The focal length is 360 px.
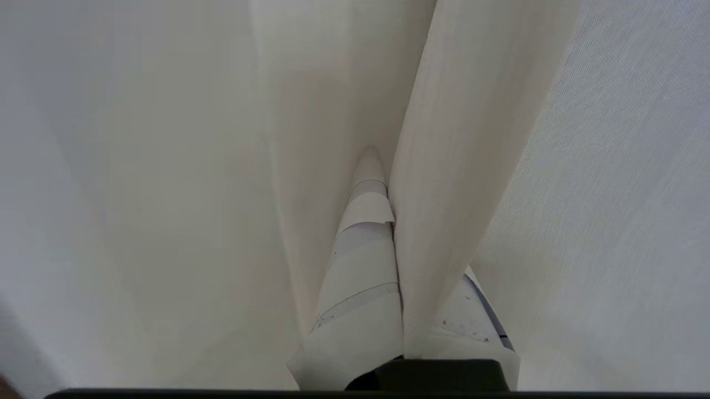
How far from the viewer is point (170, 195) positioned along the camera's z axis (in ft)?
1.168

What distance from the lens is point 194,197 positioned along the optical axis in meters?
0.356

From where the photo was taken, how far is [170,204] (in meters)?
0.362

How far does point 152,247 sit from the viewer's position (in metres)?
0.375

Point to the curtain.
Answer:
(443, 194)

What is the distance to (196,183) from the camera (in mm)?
347
